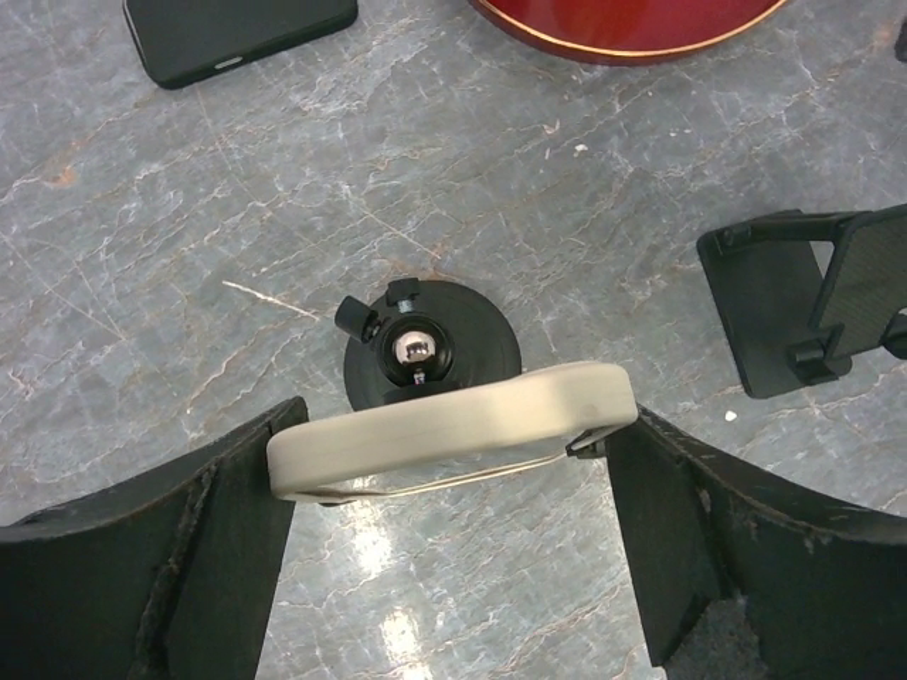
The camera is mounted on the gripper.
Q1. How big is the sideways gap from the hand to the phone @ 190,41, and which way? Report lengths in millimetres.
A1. Left: 181 mm

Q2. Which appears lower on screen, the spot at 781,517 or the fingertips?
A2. The spot at 781,517

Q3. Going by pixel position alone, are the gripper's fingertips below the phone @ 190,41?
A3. Yes

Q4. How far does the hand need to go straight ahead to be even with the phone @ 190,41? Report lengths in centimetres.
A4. 31.4 cm

